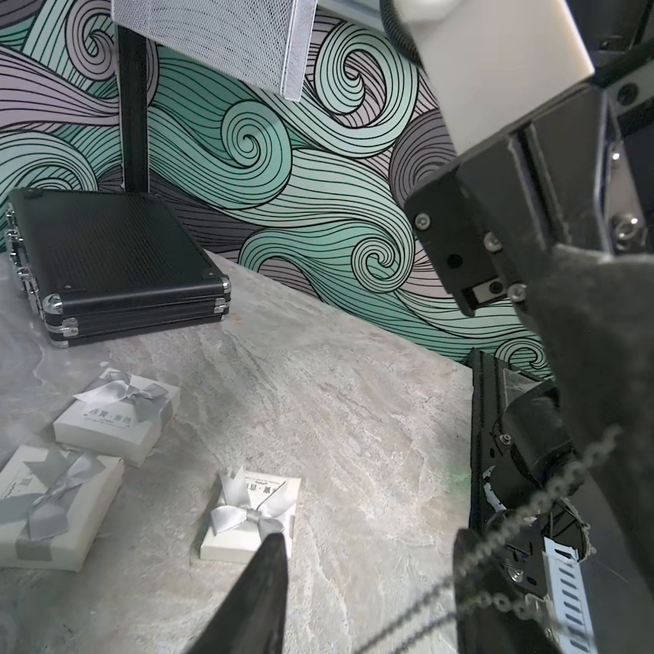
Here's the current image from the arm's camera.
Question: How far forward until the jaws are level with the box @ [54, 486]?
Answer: ~131 millimetres

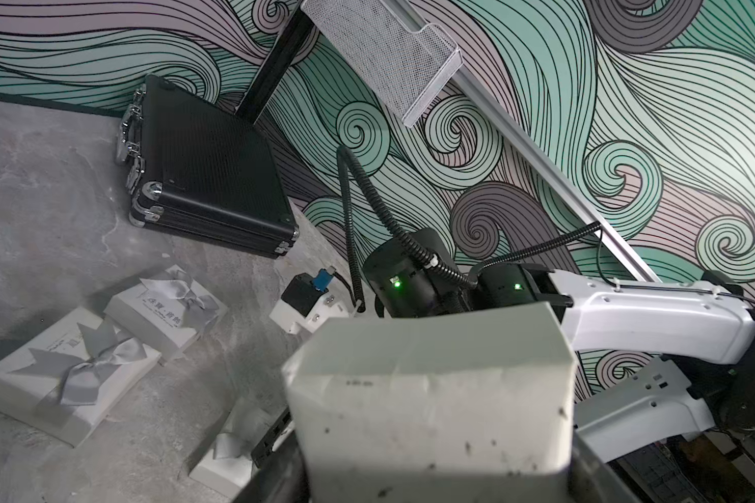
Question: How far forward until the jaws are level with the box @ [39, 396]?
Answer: ~107 millimetres

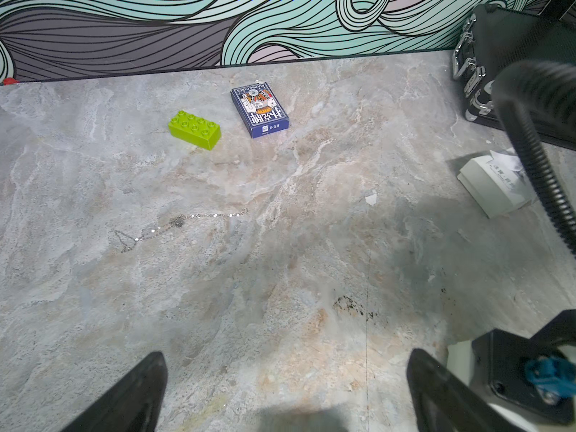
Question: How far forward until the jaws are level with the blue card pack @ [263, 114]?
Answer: ~325 millimetres

